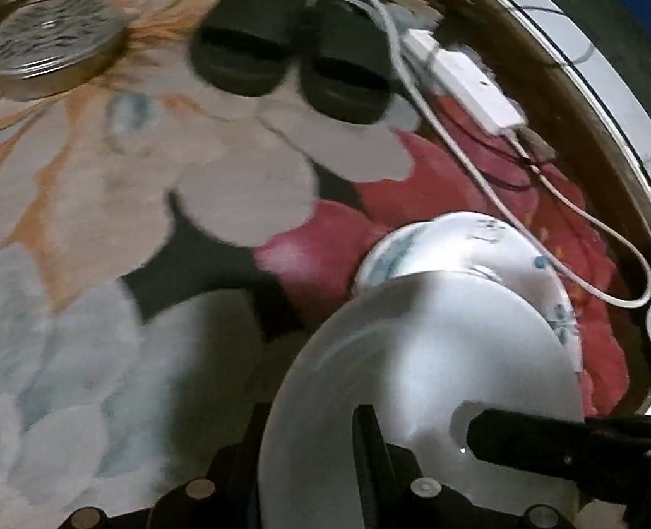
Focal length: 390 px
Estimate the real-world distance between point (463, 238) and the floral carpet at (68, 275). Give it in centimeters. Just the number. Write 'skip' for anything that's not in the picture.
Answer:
27.2
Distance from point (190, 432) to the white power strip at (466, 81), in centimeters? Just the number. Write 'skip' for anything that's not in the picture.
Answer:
48.8
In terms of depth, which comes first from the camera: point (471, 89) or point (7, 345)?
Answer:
point (7, 345)
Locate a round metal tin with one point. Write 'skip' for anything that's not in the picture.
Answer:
(49, 43)
